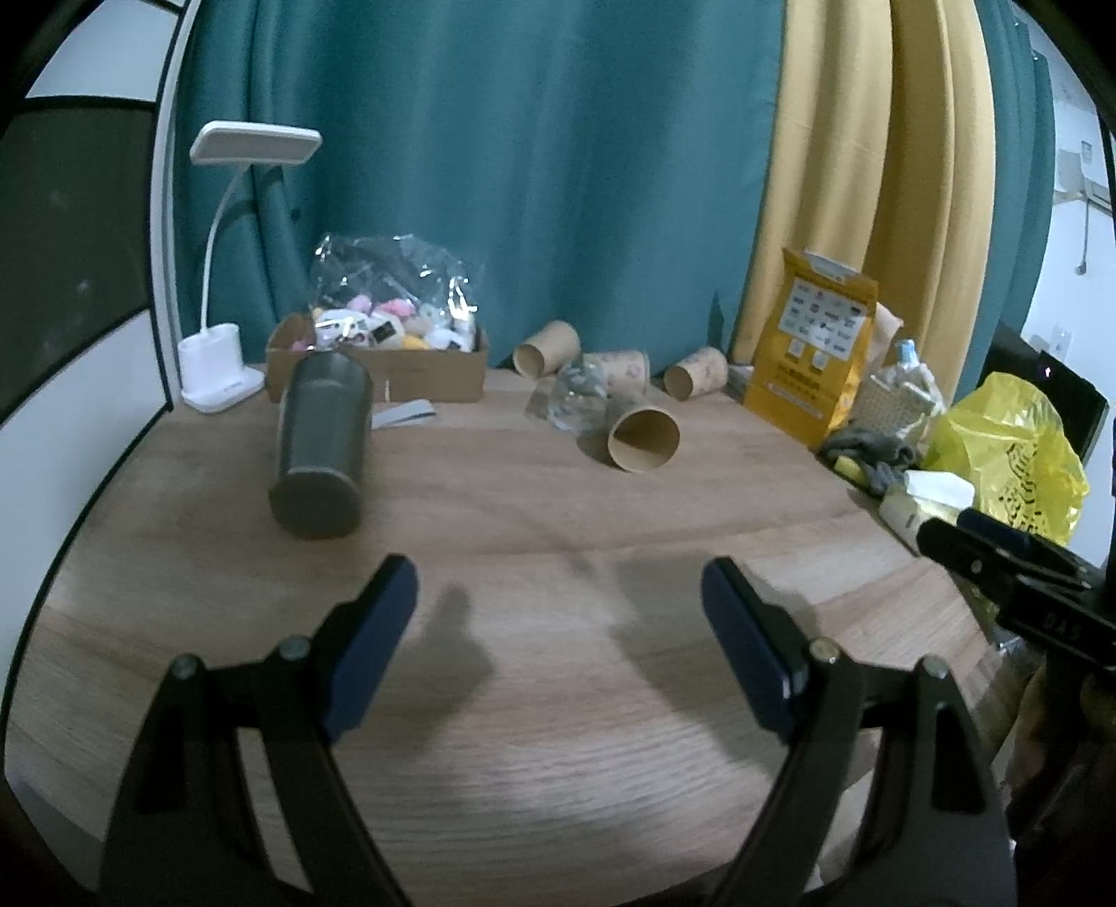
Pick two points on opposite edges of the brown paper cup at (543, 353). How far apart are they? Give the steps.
Actual size ~ 10.3 cm
Endpoints: (518, 372), (575, 330)
Size in the image = sqrt((575 - 518)**2 + (372 - 330)**2) = 71 px
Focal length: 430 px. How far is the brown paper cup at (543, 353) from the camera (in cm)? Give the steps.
Depth = focal length * actual size / size in the image = 430 * 10.3 / 71 = 62.4 cm
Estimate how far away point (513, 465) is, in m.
0.41
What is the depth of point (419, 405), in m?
0.45
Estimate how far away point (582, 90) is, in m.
0.41
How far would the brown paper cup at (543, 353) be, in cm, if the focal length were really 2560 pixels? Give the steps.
Depth = focal length * actual size / size in the image = 2560 * 10.3 / 71 = 371.4 cm
